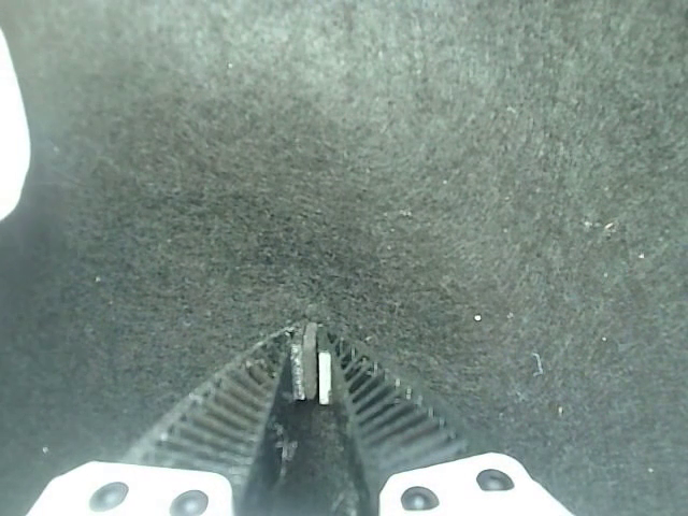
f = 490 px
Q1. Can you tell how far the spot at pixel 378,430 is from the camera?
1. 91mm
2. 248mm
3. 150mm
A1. 1

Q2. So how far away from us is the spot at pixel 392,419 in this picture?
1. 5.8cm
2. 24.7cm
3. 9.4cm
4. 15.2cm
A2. 3

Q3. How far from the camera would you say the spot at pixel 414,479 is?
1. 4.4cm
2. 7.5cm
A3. 2

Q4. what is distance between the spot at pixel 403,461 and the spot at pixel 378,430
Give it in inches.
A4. 0.3in

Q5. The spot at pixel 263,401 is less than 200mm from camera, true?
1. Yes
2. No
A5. 1

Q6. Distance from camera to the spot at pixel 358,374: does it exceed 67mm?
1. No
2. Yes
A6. 2

